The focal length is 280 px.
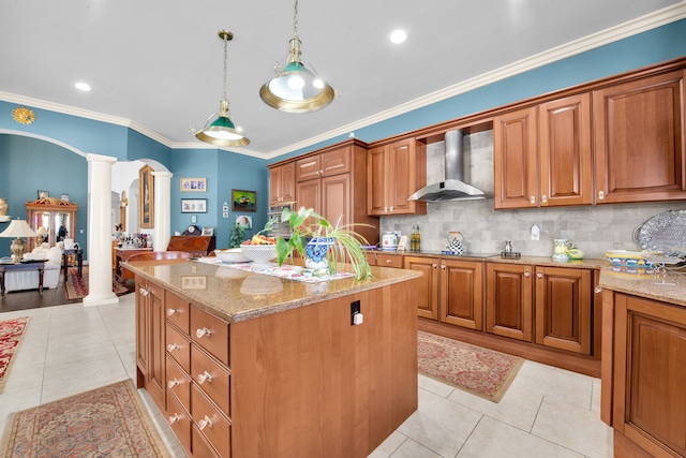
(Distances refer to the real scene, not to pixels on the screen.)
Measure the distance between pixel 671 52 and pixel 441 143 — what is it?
6.31ft

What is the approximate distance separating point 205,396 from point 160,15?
2.85 m

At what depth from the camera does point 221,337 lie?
3.12 feet

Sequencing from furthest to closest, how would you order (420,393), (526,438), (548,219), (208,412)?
(548,219) → (420,393) → (526,438) → (208,412)

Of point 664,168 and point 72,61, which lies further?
point 72,61

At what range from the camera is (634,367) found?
1.28 meters

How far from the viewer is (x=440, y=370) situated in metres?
2.28

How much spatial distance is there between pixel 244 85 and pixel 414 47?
2.01 metres

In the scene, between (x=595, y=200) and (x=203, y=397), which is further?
(x=595, y=200)

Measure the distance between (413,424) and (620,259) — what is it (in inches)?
62.7

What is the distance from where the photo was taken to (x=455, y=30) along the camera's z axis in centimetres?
246

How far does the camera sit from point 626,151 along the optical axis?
7.06ft

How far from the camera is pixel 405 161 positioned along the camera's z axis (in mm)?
3602

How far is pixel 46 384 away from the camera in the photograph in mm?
2043

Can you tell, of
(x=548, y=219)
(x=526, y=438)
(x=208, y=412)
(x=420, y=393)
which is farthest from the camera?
(x=548, y=219)

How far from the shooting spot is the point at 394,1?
2.16m

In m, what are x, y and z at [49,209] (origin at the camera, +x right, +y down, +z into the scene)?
(-9.05, -0.60, 8.75)

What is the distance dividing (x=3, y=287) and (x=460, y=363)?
7.13 m

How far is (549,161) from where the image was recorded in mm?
2508

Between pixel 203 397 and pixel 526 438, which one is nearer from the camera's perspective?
pixel 203 397

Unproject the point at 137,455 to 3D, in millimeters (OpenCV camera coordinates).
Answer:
(-1016, 1120, 1403)

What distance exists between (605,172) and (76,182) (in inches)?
516

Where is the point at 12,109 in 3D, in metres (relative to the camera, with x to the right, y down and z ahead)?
(-4.38, -1.57, 3.75)
